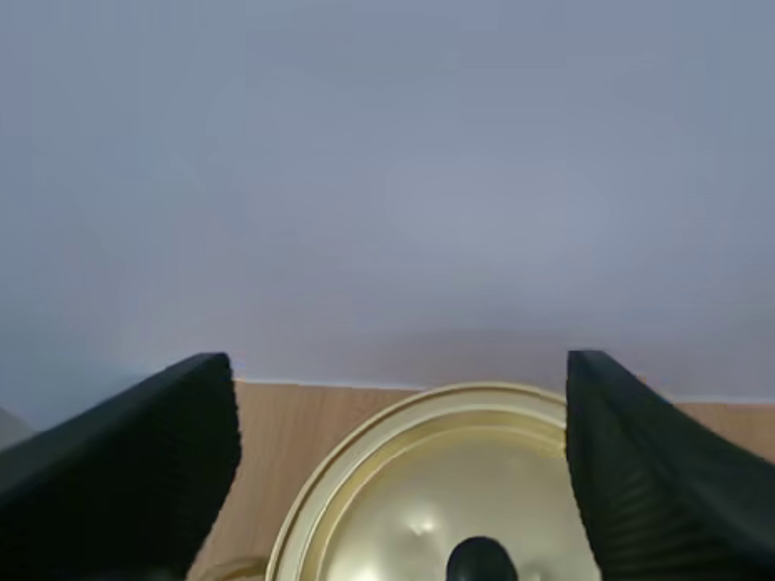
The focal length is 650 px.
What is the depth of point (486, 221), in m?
0.26
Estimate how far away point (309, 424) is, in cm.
36.6
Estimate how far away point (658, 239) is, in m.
0.26
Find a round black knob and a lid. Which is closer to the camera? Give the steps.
Round black knob: pixel (480, 575), depth ~ 21.8 cm
Lid: pixel (438, 513), depth ~ 26.0 cm
Depths: 21.8 < 26.0
Closer to the camera: round black knob
